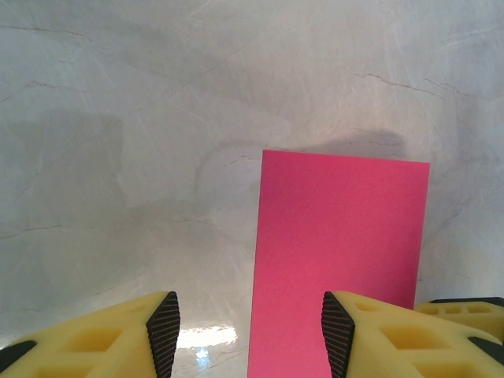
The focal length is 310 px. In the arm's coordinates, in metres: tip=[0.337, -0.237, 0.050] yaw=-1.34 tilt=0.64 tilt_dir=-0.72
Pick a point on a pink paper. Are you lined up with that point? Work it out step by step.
Pink paper: at (340, 222)
Going straight down, the gripper lands at: (207, 274)
Offset right in the image: about 0.066 m
Offset up in the image: about 0.013 m
Image right, in the arm's axes = (cos(yaw), sin(yaw)) = (cos(-1.34), sin(-1.34)) = (0.229, -0.973)
Image up, in the arm's axes = (-sin(yaw), cos(yaw)) = (0.973, 0.229)
Move = offset right * image right + offset up * image up = 0.066 * (0.229, -0.973) + 0.013 * (0.973, 0.229) = (0.028, -0.061) m
New position = tip + move = (0.337, -0.237) + (0.028, -0.061) = (0.365, -0.298) m
Distance to move = sqrt(0.028^2 + (-0.061)^2) = 0.067 m
Lined up (within 0.02 m)? 0.067 >= 0.02, so no
